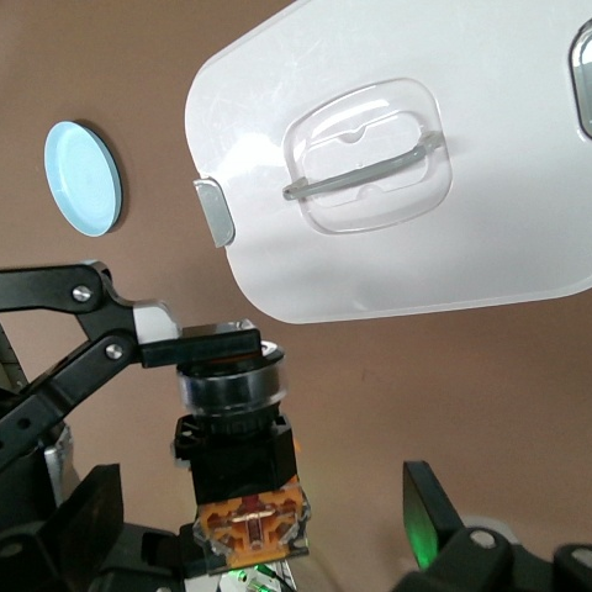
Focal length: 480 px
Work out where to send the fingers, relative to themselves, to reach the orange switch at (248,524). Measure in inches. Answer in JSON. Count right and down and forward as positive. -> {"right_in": -0.1, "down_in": 0.3, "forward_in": -0.7}
